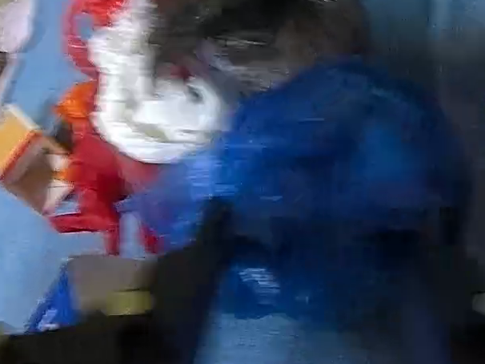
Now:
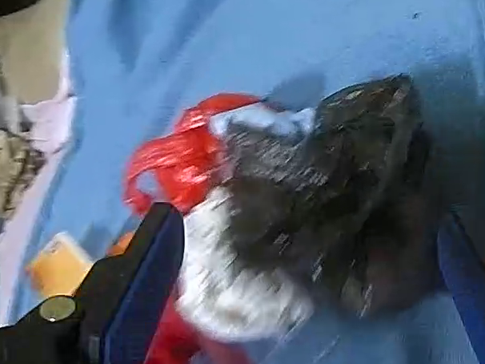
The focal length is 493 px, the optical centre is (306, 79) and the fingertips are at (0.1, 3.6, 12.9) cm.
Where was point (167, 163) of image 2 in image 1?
out of view
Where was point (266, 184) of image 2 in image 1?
out of view
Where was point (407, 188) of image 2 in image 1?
out of view
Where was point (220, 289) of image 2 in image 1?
[139, 101]
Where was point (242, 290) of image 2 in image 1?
[162, 102]
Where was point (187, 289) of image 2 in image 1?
[106, 103]
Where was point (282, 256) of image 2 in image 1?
[205, 66]
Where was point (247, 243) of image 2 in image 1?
[168, 52]
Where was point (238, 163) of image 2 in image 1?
out of view
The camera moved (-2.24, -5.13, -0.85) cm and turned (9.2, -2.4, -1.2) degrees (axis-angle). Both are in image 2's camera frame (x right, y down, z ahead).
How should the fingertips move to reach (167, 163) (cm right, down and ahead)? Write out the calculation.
Match in image 1: out of view, so can't triangulate
Depth ≈ 27.3 cm
Right of the camera ≈ -8.0 cm
Down from the camera ≈ 4.8 cm
From the fingertips = (right, down, depth) − fingertips = (-8.0, 4.8, 27.3) − (0.1, 3.6, 12.9) = (-8.1, 1.2, 14.4) cm
Is that point where the fingertips would close? no
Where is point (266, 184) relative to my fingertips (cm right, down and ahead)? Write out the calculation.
Match in image 1: out of view, so can't triangulate
Depth ≈ 19.9 cm
Right of the camera = (x − centre x) × depth / focal length = (266 − 306) × 19.9 / 493 = -1.6 cm
Down from the camera = (y − centre y) × depth / focal length = (184 − 79) × 19.9 / 493 = 4.2 cm
From the fingertips = (right, down, depth) − fingertips = (-1.6, 4.2, 19.9) − (0.1, 3.6, 12.9) = (-1.7, 0.6, 7.0) cm
Is that point where the fingertips would close? no
